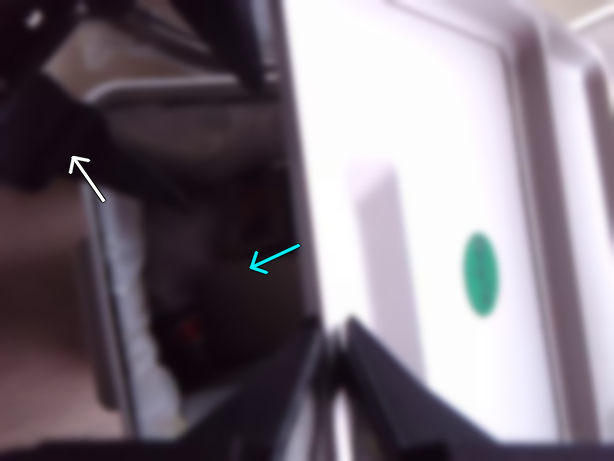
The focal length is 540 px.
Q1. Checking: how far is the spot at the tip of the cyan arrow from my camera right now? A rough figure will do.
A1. about 53 centimeters

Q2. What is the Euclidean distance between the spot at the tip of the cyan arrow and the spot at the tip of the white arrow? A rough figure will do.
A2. about 36 centimeters

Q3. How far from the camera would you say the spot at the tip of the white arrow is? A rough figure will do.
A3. about 18 centimeters

